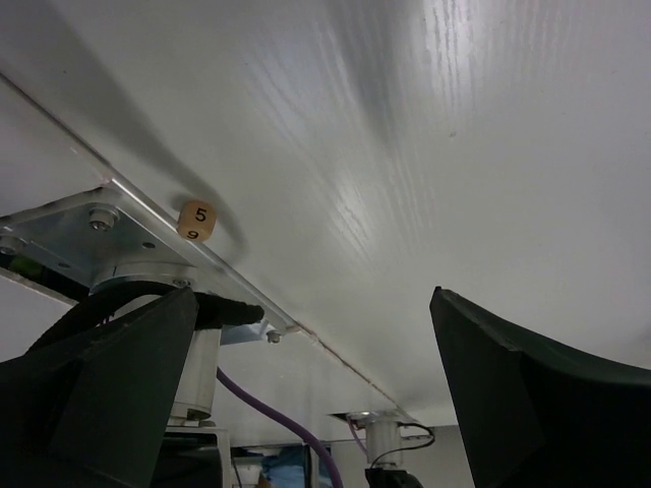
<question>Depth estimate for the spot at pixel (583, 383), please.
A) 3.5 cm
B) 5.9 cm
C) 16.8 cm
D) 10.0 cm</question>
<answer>B</answer>
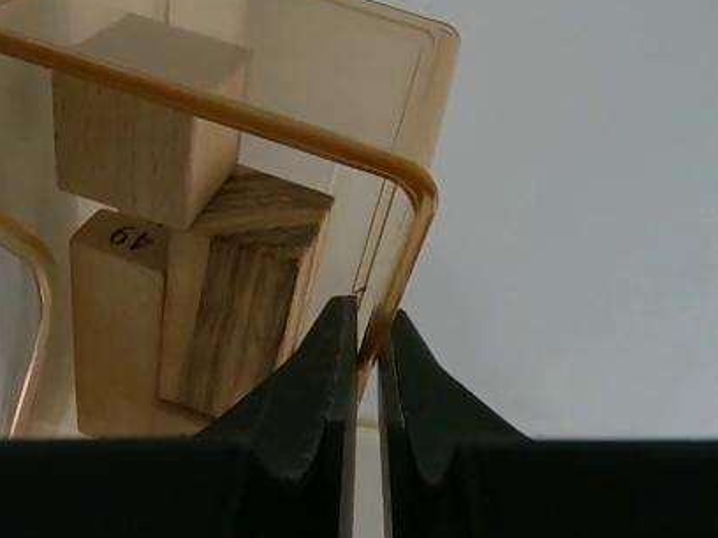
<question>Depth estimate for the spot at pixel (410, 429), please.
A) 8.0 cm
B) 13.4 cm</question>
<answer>A</answer>
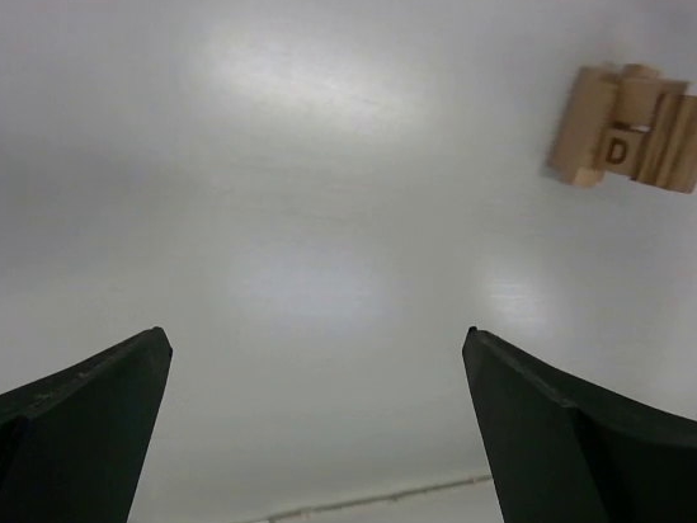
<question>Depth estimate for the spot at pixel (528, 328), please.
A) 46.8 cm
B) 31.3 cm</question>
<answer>A</answer>
